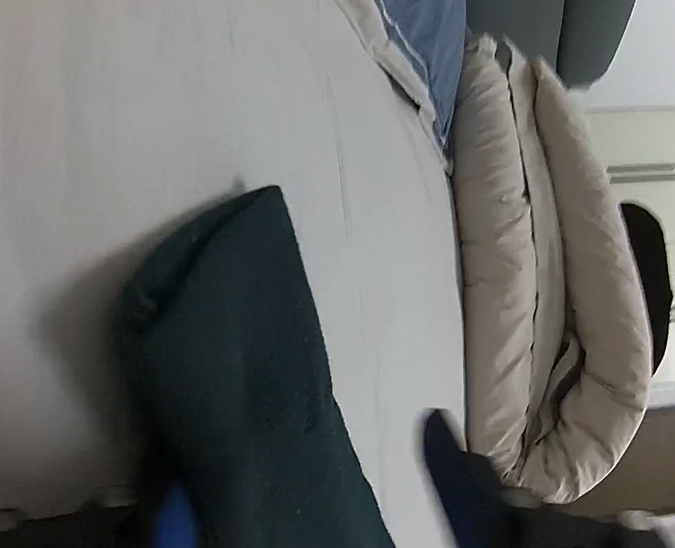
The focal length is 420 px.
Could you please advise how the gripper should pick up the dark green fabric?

Pinch a raised fold or edge of the fabric gently and lift it slowly so that it doesn't snag or drag the sheet beneath.

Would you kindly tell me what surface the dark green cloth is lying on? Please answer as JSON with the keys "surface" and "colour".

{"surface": "fabric sheet", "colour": "pale grey"}

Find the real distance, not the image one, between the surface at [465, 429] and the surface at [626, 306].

36.0 cm

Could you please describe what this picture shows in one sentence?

A dark green piece of fabric lies on a pale sheet, with a thick folded beige padded item and some blue fabric beyond it, and dark blurred gripper parts at the edge of the view.

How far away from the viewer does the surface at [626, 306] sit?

60.6 cm

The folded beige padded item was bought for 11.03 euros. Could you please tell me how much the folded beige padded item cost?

The folded beige padded item cost 11.03 euros.

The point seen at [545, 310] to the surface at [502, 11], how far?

80.3 cm

